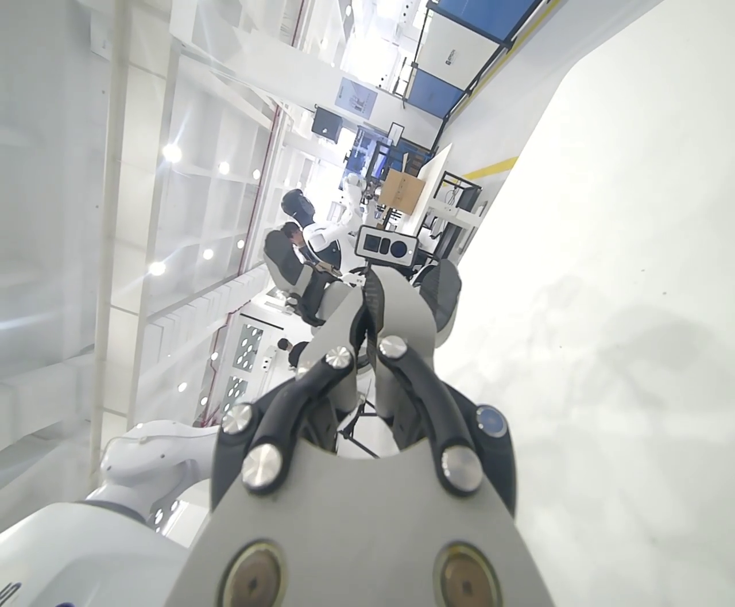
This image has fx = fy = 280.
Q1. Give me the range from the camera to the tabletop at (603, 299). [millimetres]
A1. 239 millimetres

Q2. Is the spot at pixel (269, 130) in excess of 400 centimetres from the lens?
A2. yep

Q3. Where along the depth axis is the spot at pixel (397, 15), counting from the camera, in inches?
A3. 180.5 inches

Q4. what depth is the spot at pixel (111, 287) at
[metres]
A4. 3.281 metres

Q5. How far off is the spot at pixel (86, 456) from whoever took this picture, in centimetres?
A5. 390.2 centimetres

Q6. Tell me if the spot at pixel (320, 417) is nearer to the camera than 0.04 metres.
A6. nope

